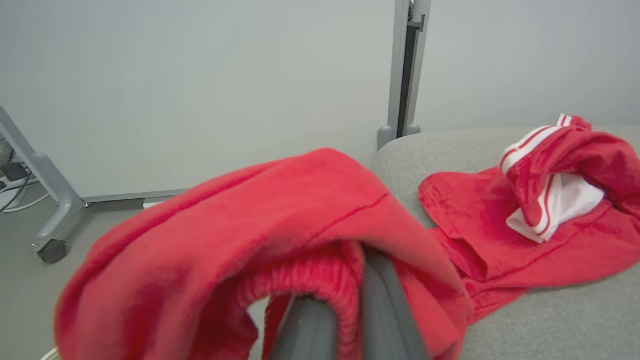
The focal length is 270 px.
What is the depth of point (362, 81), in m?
0.66
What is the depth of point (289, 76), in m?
0.63
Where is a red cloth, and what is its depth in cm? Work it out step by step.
Pixel: (601, 242)
Edge pixels: (519, 142), (581, 283)
Size in pixels = sqrt((581 - 519)^2 + (283 - 142)^2) = 154 px
True size ≈ 13.2 cm
Depth = focal length * true size / size in pixels = 270 * 13.2 / 154 = 23.1 cm
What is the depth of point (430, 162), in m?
0.39
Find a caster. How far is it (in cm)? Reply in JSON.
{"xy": [52, 252], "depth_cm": 68.1}
